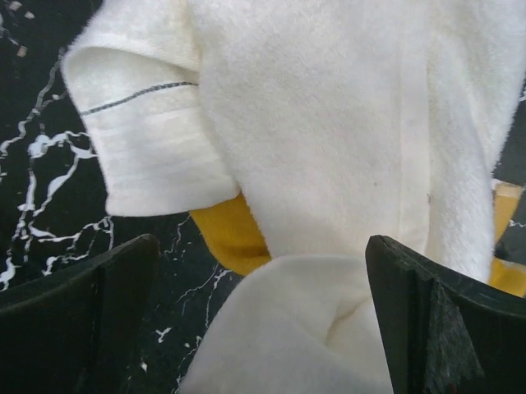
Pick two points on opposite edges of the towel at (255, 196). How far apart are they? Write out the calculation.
Real size ≈ 21.1 cm
Endpoints: (108, 196), (491, 196)
Apparent size = 491 - 108 = 383 px
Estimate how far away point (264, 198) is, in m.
0.179
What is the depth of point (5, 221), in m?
0.268
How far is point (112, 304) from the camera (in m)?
0.106
